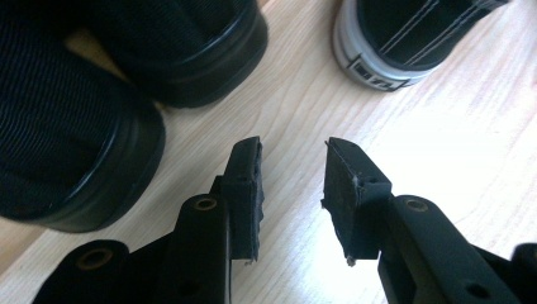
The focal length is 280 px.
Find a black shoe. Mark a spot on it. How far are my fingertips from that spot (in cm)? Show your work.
Where the fingertips would meet: at (291, 170), depth ≈ 11.4 cm
Black shoe: at (185, 46), depth ≈ 11.7 cm
Ahead = object depth - fingertip depth = 11.7 - 11.4 = 0.3 cm
Right of the fingertips ≈ -4.5 cm
Down from the fingertips ≈ -5.3 cm
Total distance = sqrt(ahead^2 + right^2 + down^2) = sqrt(0.3^2 + (-4.5)^2 + (-5.3)^2) = 7.0 cm
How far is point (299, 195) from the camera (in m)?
0.17
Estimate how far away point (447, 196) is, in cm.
16.8
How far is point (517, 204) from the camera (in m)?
0.17
